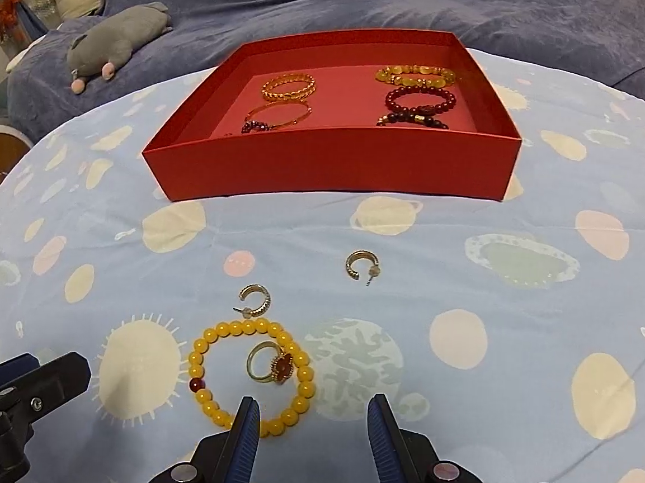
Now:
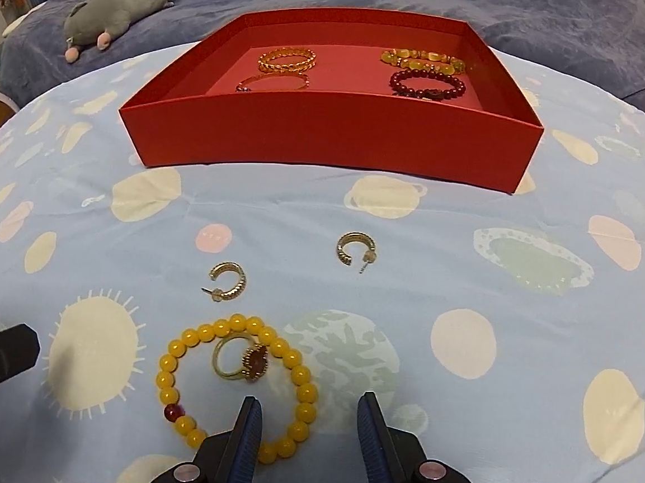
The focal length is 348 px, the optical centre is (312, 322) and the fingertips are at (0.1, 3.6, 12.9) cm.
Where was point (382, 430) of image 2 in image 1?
[394, 432]
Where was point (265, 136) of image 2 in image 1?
[276, 169]
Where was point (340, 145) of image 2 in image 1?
[343, 172]
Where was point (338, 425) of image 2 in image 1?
[352, 413]
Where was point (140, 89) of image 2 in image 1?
[158, 131]
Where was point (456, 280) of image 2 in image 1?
[450, 285]
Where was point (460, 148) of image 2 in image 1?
[449, 166]
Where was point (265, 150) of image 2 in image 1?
[276, 181]
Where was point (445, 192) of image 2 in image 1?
[439, 206]
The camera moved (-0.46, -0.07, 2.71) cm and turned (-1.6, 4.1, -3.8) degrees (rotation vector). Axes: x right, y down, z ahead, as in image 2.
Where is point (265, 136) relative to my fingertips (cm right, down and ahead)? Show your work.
Same point in image 1: (276, 169)
Lens distortion: too large to triangulate
Depth: about 17.2 cm
Right of the camera: about -2.6 cm
Down from the camera: about -10.3 cm
Offset = (right, down, depth) - fingertips = (-2.6, -10.3, 17.2) - (0.1, 3.6, 12.9) = (-2.7, -13.9, 4.3) cm
Between the fingers? no
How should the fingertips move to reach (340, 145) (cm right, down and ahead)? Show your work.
Same point in image 1: (343, 172)
Lens distortion: too large to triangulate
Depth: about 17.1 cm
Right of the camera: about 1.5 cm
Down from the camera: about -9.6 cm
Offset = (right, down, depth) - fingertips = (1.5, -9.6, 17.1) - (0.1, 3.6, 12.9) = (1.4, -13.2, 4.2) cm
Between the fingers? no
